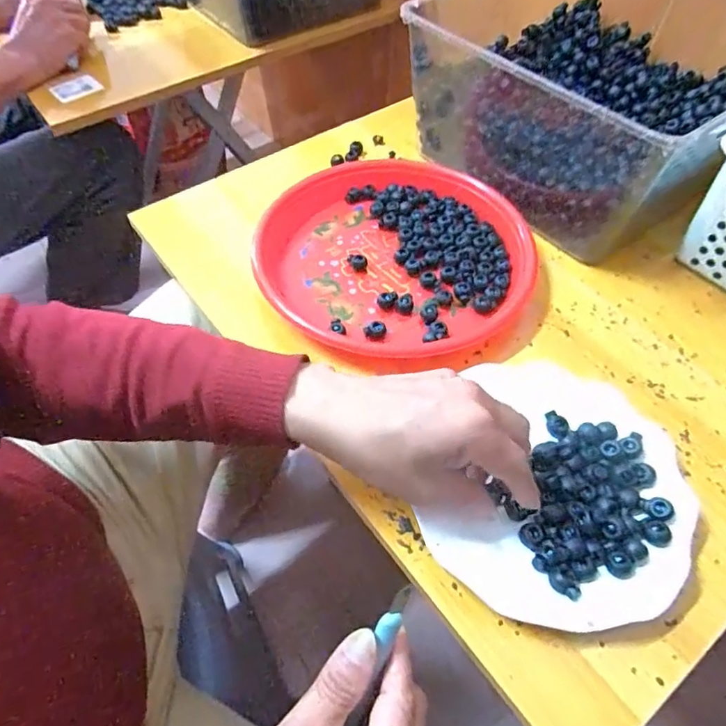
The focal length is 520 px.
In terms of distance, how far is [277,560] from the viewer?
829 millimetres

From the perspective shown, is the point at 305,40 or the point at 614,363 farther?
the point at 305,40

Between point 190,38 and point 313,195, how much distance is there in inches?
18.86

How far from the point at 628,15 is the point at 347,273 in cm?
47.1

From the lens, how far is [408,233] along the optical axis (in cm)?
51.4

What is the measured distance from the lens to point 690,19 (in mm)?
593

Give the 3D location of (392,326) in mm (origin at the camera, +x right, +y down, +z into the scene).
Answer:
(25, -31, 454)

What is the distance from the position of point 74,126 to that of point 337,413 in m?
0.634

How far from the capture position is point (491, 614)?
324mm

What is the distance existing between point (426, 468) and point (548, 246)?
12.78 inches

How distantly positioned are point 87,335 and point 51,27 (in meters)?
0.619

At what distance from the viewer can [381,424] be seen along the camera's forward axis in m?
0.286

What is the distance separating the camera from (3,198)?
73.3cm

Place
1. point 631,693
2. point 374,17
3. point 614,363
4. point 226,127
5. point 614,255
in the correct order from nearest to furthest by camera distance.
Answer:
point 631,693
point 614,363
point 614,255
point 374,17
point 226,127

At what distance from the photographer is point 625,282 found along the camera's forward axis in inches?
19.63

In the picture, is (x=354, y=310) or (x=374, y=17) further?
(x=374, y=17)

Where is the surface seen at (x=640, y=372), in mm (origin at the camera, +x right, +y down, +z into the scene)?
(230, 8, 439)

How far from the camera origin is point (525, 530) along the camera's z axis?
0.345 meters

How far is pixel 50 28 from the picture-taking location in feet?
2.235

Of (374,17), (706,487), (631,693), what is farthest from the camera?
(374,17)

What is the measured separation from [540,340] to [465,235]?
0.131m

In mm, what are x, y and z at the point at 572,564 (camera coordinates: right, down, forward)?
(130, 126, 324)

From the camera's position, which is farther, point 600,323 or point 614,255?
point 614,255
